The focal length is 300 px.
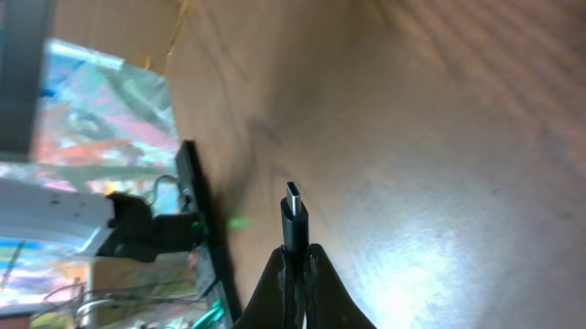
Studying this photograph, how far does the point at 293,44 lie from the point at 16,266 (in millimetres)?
1656

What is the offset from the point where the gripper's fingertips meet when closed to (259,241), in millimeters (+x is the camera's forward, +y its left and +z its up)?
(307, 41, -72)

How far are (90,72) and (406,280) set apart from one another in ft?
2.996

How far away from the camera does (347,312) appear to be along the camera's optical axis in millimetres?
63

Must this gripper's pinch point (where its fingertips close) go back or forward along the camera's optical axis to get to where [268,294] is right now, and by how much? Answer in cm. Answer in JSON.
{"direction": "back", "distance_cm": 2.7}

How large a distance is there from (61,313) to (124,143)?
1048 mm

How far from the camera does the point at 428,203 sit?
0.235 metres

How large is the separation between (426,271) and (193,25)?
2.311 feet

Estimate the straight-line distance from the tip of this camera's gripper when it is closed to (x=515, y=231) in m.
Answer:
0.174

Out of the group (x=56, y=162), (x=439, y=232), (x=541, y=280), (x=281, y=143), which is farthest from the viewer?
(x=56, y=162)

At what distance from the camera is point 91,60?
77.7 cm

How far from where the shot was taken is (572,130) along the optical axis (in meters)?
0.174

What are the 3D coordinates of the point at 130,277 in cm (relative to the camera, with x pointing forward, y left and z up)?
(150.8, 81.8, -58.6)

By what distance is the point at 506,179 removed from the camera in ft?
0.646

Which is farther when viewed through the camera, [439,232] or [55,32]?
[55,32]

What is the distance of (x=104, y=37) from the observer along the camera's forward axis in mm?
731

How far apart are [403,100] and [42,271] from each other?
1.806m

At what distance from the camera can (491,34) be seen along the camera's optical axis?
0.699 feet

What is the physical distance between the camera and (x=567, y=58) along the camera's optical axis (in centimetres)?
18.0

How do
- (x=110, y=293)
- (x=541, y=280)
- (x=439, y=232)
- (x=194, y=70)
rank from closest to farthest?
(x=541, y=280) → (x=439, y=232) → (x=194, y=70) → (x=110, y=293)

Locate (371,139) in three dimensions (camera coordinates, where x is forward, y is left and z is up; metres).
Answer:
(0.283, -0.077, 0.023)

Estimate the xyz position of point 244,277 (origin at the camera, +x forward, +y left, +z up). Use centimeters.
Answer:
(42.1, 6.6, -16.3)

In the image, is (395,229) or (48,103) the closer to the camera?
(395,229)

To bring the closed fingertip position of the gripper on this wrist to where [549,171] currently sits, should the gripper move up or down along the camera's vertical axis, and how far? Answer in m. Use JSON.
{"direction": "up", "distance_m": 0.030}

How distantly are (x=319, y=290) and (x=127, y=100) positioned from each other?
0.996 metres

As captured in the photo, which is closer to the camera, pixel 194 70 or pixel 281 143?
pixel 281 143

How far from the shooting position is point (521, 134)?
0.193 metres
